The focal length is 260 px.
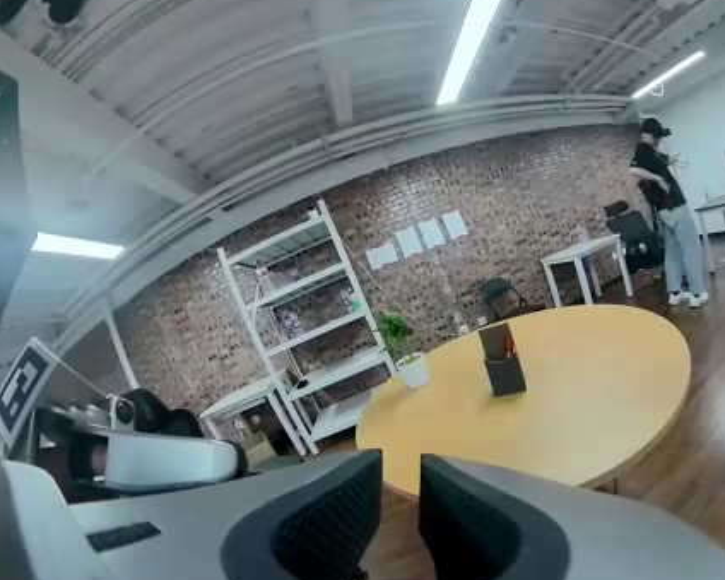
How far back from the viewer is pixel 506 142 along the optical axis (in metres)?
2.658

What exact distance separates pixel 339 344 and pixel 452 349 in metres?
1.746

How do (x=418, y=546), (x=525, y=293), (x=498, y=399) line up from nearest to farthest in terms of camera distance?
(x=498, y=399) → (x=418, y=546) → (x=525, y=293)

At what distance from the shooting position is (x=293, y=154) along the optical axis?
218.8 cm

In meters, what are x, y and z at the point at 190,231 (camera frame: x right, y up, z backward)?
(-1.879, 0.667, -2.655)

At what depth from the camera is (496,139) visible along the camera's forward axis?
2661 mm

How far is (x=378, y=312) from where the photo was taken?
8.503ft

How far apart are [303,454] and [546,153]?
14.319 ft

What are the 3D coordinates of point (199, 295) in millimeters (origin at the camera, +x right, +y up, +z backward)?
(-1789, -16, -2682)

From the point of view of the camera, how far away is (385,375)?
257.5 cm

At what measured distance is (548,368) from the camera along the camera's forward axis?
0.521 metres

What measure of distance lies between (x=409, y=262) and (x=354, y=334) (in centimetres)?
91.9

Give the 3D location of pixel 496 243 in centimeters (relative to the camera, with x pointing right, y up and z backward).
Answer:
(143.3, 53.7, -257.0)

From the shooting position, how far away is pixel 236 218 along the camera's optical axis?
8.692 ft

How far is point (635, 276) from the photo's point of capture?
2.137m

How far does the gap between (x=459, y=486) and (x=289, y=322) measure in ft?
7.144

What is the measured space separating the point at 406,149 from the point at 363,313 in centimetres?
183.3

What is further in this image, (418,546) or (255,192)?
(255,192)

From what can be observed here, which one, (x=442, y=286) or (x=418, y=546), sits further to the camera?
(x=442, y=286)

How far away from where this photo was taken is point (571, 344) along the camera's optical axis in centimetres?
56.4

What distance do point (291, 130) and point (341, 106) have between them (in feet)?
2.235

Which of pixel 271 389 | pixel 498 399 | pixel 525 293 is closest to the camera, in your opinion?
pixel 498 399

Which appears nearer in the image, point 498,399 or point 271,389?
point 498,399
